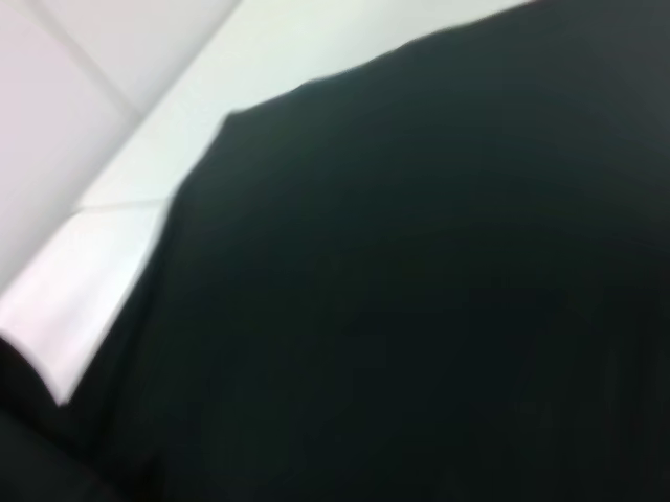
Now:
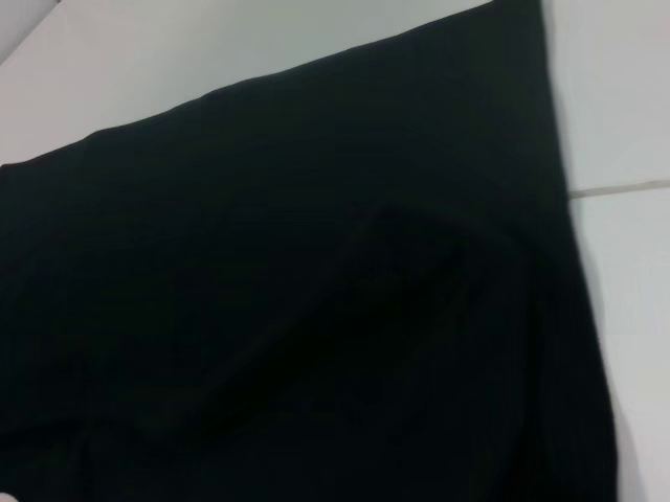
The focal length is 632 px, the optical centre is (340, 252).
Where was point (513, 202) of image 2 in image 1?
out of view
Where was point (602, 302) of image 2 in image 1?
out of view
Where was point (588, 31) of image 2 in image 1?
out of view
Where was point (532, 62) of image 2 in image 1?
out of view
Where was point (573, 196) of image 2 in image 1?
out of view
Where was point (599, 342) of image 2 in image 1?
out of view
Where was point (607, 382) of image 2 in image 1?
out of view
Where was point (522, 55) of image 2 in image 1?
out of view
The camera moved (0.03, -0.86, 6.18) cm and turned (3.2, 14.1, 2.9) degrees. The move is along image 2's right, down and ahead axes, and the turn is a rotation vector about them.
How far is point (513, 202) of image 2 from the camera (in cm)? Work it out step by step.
In image 1: out of view, so can't triangulate
Estimated depth ≈ 33.6 cm
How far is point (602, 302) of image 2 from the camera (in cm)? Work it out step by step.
In image 1: out of view, so can't triangulate
Estimated depth ≈ 27.9 cm
